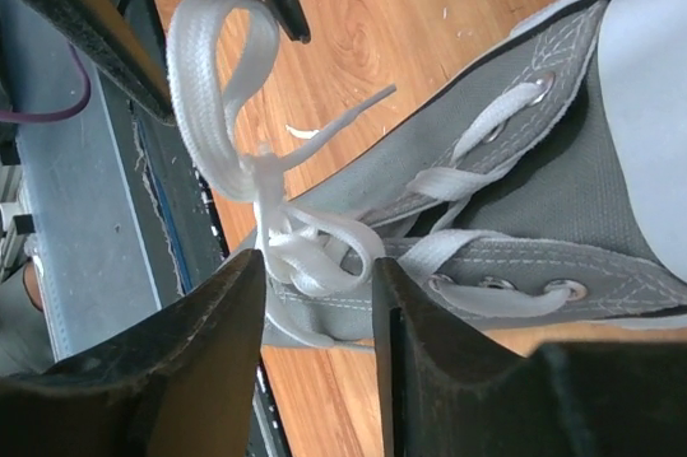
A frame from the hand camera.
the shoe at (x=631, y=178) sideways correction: right 0.068 m
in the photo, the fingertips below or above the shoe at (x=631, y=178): below
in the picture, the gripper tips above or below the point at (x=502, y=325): above
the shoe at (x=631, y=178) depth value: 0.116 m
